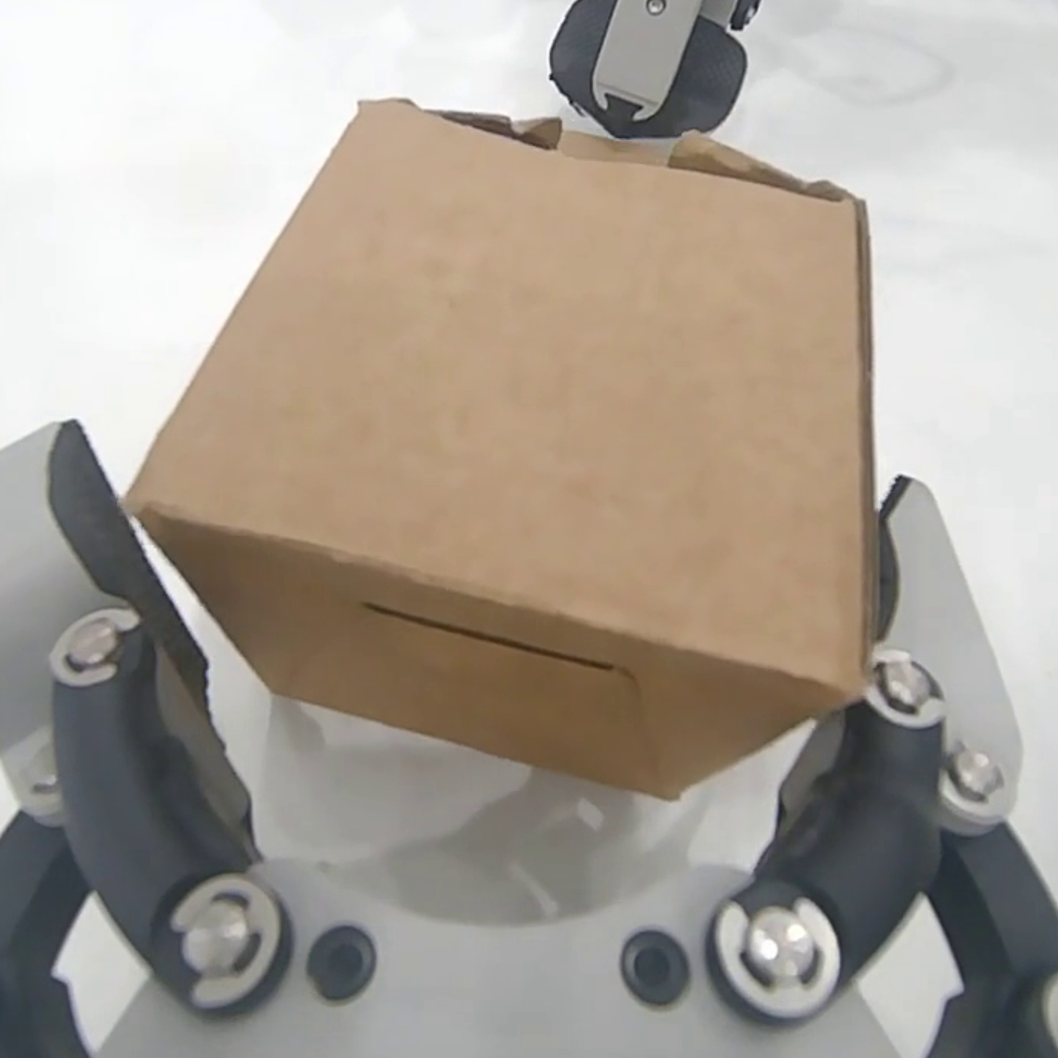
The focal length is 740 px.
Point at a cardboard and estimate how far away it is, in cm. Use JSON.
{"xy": [516, 466], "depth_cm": 8.8}
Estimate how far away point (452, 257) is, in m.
0.104
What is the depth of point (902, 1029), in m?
0.119
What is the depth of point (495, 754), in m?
0.141
